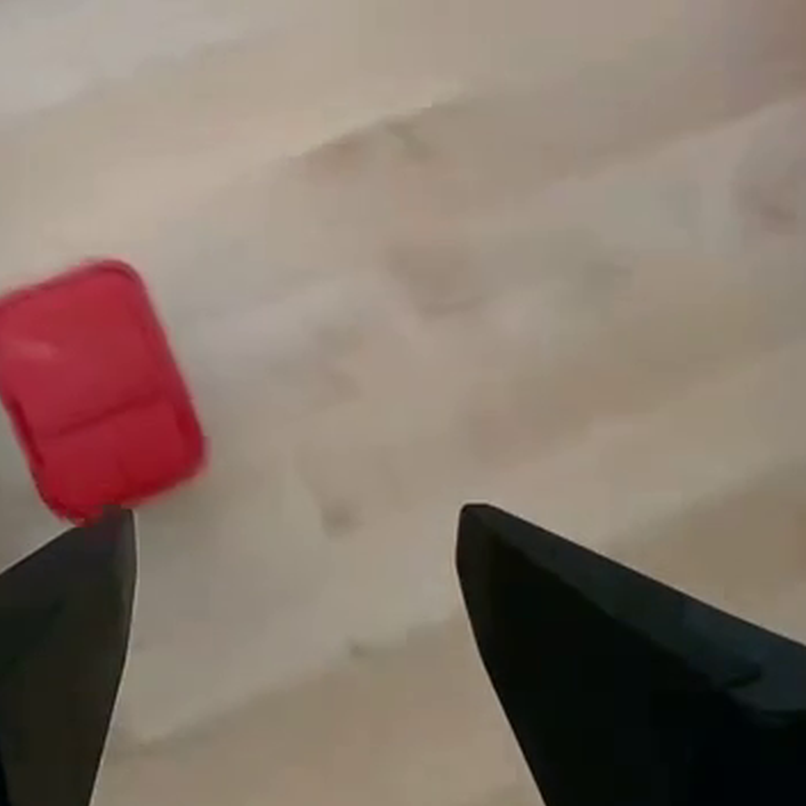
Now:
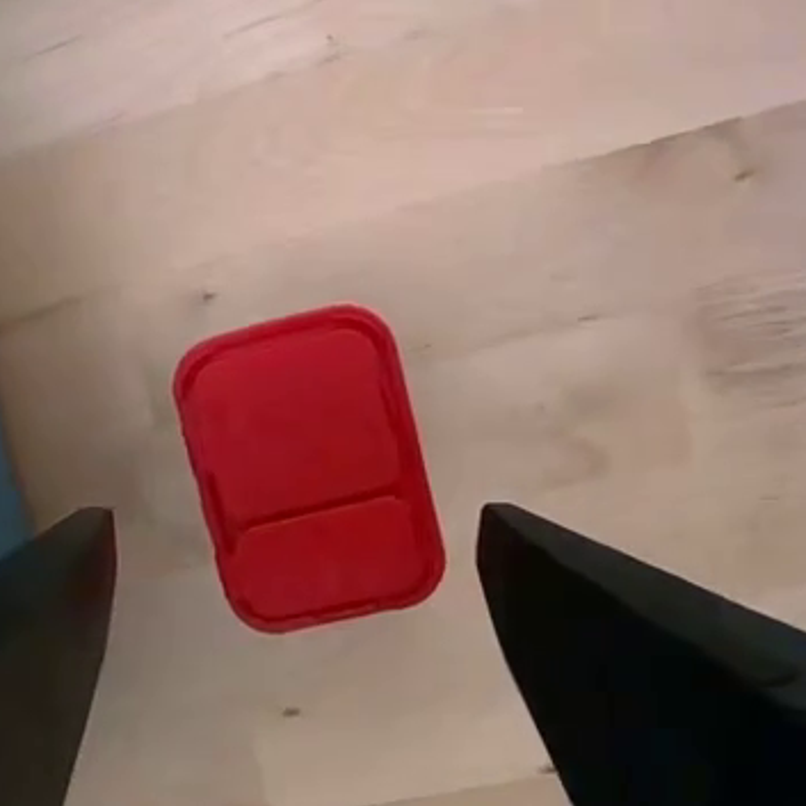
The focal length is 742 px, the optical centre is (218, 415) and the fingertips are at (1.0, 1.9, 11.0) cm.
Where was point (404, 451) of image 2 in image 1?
[162, 362]
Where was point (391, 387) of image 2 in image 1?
[144, 311]
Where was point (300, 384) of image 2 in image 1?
[77, 320]
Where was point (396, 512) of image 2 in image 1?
[162, 409]
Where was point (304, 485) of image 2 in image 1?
[90, 398]
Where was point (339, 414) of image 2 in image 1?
[111, 338]
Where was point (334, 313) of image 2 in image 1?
[99, 265]
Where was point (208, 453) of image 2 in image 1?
[12, 384]
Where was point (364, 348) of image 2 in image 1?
[124, 286]
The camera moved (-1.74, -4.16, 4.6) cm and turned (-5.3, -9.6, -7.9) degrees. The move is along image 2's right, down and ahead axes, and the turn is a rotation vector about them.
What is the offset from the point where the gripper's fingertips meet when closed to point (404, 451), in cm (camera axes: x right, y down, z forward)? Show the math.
Match in image 1: (162, 362)
Lens distortion: small
Without the rotation = (162, 362) rotated by (5.3, 9.6, 7.9) degrees = (299, 294)
Shift in y = 294 − 451 = -157 px
Pixels from centre = 294 − 415 = -121 px
Depth = (focal length × move down − pixels from centre × move ahead) ÷ shift = (742 × (-4.16) − (-121) × 4.6) ÷ (-157) = (-3086.72 − (-556.6)) ÷ (-157) = -2530.12 ÷ (-157) = 16.1 cm
Right of the camera = (x − centre x) × depth ÷ focal length = (404 − 218) × 16.1 ÷ 742 = 4.0 cm
Down from the camera = (y − centre y) × depth ÷ focal length = (451 − 415) × 16.1 ÷ 742 = 0.8 cm
From the fingertips = (right, down, depth) − fingertips = (4.0, 0.8, 16.1) − (1.0, 1.9, 11.0) = (3.0, -1.1, 5.1) cm
Between the fingers? no
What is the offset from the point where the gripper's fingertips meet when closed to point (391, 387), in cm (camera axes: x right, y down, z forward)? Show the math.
Match in image 1: (144, 311)
Lens distortion: small
Without the rotation = (144, 311) rotated by (5.3, 9.6, 7.9) degrees = (288, 239)
Shift in y = 239 − 387 = -148 px
Pixels from centre = 239 − 415 = -176 px
Depth = (focal length × move down − pixels from centre × move ahead) ÷ shift = (742 × (-4.16) − (-176) × 4.6) ÷ (-148) = (-3086.72 − (-809.6)) ÷ (-148) = -2277.12 ÷ (-148) = 15.4 cm
Right of the camera = (x − centre x) × depth ÷ focal length = (391 − 218) × 15.4 ÷ 742 = 3.6 cm
Down from the camera = (y − centre y) × depth ÷ focal length = (387 − 415) × 15.4 ÷ 742 = -0.6 cm
From the fingertips = (right, down, depth) − fingertips = (3.6, -0.6, 15.4) − (1.0, 1.9, 11.0) = (2.6, -2.5, 4.4) cm
Between the fingers? no
